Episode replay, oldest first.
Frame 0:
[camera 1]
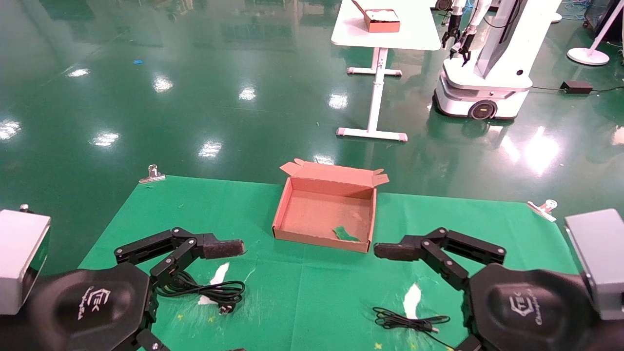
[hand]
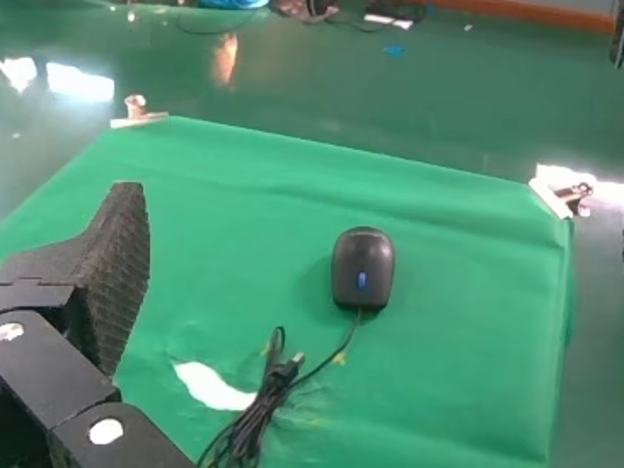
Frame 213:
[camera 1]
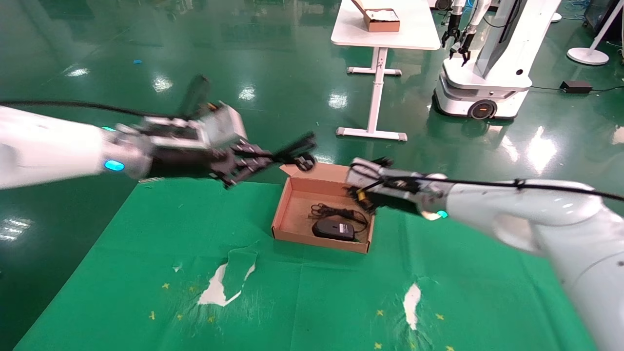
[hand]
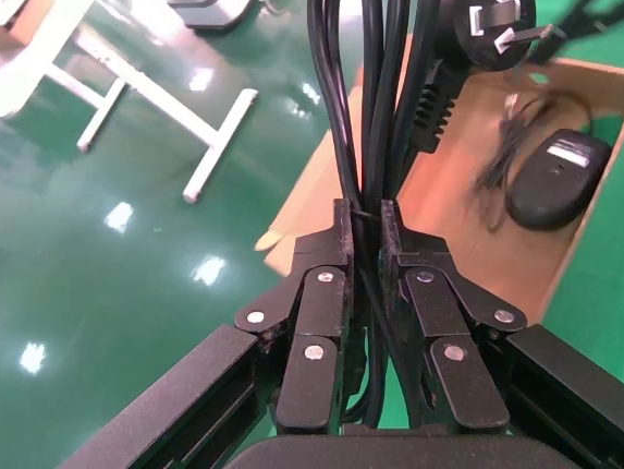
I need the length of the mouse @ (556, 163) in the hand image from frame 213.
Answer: About 9.3 cm, I think.
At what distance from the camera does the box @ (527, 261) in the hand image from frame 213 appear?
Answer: Depth: 40.3 cm.
